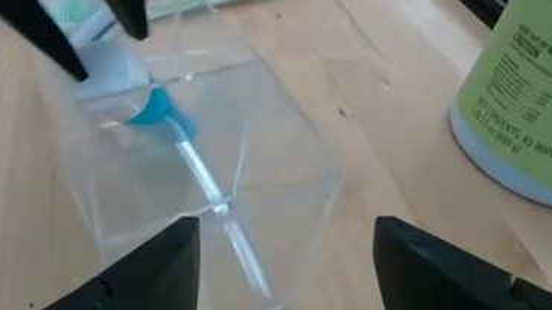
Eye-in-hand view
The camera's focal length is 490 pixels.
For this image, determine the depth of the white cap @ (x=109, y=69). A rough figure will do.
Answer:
Roughly 16cm.
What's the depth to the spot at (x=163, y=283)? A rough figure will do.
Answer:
It's roughly 7cm from the lens.
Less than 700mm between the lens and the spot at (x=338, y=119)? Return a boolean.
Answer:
True
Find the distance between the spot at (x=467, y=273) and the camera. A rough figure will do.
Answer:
8cm.
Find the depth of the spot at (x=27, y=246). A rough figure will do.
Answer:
I'd estimate 19cm.
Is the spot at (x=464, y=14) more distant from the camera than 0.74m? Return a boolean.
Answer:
False
